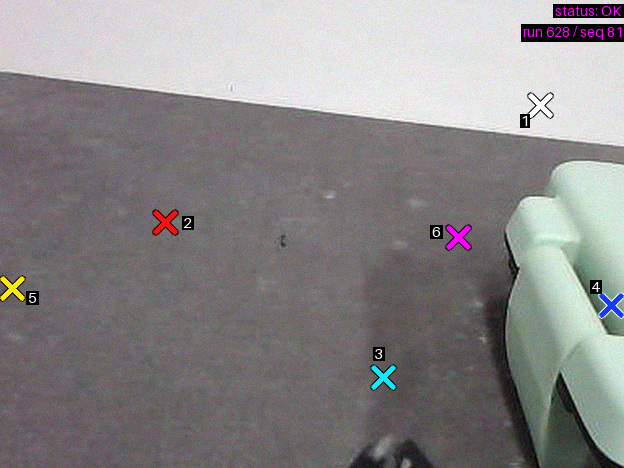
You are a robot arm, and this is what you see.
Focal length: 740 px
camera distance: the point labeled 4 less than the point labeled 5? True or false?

true

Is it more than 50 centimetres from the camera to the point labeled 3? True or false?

false

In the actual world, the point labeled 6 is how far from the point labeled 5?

The distance is about 27.1 centimetres.

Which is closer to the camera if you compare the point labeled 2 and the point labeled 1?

Should be the point labeled 2.

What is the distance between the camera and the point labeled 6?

Around 49.3 centimetres.

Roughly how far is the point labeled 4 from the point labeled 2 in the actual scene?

29.1 centimetres

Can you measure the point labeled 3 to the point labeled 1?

approx 45.2 centimetres

